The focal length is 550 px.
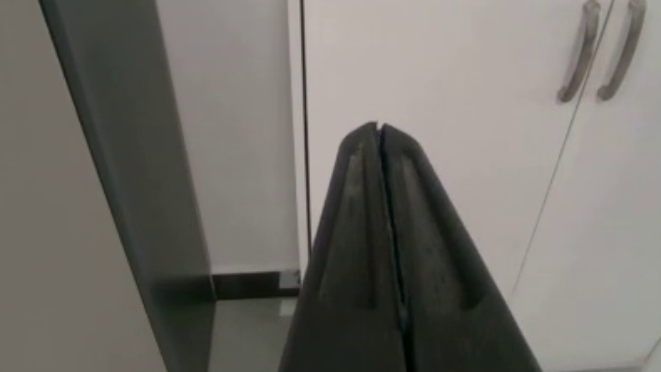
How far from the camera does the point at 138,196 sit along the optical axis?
527 mm

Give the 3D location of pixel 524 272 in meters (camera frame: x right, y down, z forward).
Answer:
(0.202, 0.090, 0.572)

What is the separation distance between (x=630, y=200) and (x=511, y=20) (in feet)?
0.793

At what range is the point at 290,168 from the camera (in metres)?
0.770

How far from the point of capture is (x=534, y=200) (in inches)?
19.69

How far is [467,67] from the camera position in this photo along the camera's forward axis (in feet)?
1.312

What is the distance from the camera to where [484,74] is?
406mm

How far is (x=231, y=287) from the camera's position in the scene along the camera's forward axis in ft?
3.011

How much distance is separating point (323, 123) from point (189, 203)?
39.6cm

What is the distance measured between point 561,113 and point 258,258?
57.4cm

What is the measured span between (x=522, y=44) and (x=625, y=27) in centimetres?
7.5

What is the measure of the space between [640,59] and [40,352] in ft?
2.127

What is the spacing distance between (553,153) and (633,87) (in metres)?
0.079

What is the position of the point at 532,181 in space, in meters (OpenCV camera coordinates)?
(0.179, -0.004, 0.484)

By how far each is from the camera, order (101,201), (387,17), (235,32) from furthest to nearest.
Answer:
(235,32) > (101,201) > (387,17)

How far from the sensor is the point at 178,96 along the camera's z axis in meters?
0.686

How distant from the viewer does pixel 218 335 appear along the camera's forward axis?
2.908ft

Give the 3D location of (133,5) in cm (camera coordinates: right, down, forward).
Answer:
(-19.1, -17.4, 52.3)

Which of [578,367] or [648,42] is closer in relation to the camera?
[648,42]

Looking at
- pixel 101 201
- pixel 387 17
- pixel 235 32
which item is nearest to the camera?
pixel 387 17

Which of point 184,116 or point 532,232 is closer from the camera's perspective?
point 532,232

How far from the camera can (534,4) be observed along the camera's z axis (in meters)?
0.371

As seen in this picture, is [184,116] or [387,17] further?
[184,116]
